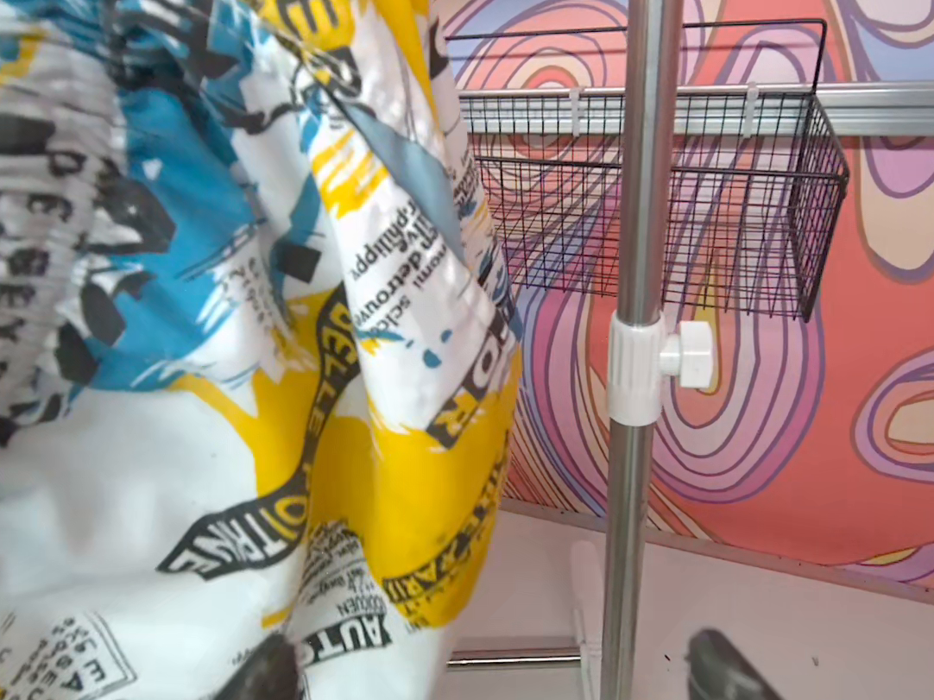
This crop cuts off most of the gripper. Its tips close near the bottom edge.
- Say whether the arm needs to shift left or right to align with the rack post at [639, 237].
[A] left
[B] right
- [B]
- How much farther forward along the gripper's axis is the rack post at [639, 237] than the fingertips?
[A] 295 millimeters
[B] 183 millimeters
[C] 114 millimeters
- [B]
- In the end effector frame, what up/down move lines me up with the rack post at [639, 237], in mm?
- up by 10 millimeters
